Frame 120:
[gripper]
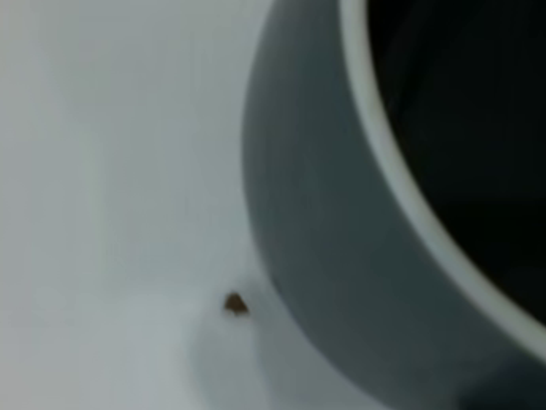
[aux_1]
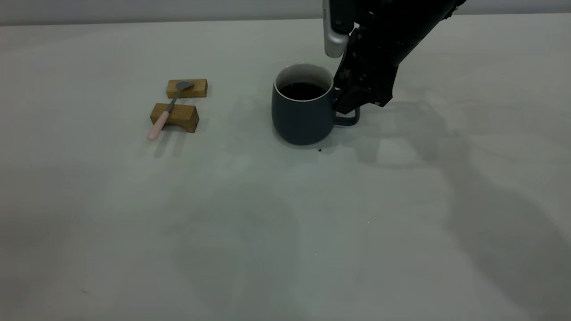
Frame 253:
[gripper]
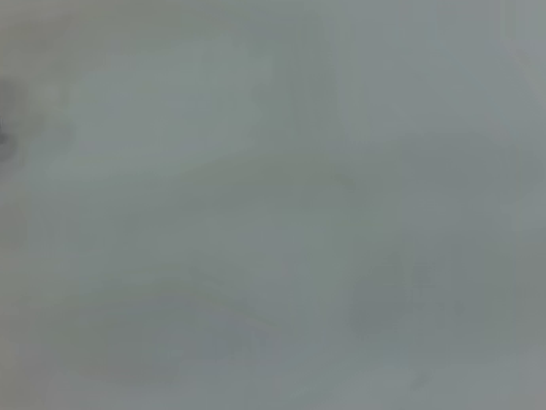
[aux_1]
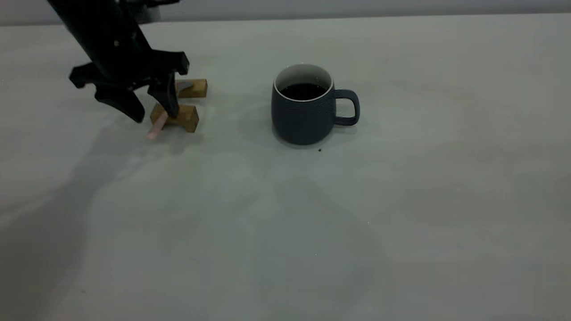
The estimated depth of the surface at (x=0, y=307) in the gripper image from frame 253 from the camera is 0.53 m.
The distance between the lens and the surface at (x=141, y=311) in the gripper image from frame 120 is 0.19 m.
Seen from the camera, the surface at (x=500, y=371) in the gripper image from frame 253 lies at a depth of 0.49 m.
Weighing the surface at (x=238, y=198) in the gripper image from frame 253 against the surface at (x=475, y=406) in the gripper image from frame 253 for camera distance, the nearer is the surface at (x=475, y=406) in the gripper image from frame 253.
